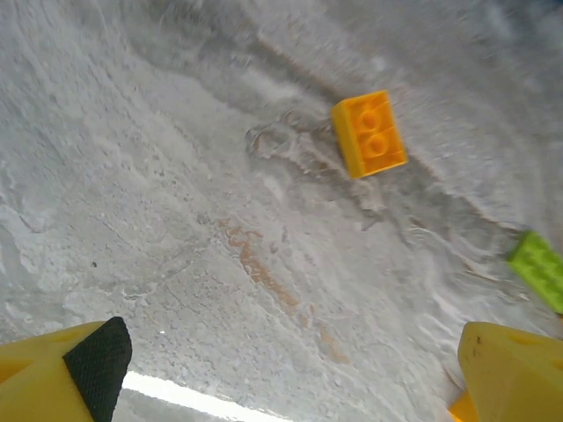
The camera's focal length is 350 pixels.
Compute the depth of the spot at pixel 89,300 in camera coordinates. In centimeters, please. 19.2
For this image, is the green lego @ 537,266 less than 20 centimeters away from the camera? no
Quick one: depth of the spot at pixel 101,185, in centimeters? 19.5
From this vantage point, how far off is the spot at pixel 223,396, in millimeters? 208
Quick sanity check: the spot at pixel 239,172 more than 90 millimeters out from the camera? yes
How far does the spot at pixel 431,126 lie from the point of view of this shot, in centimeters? 24.9
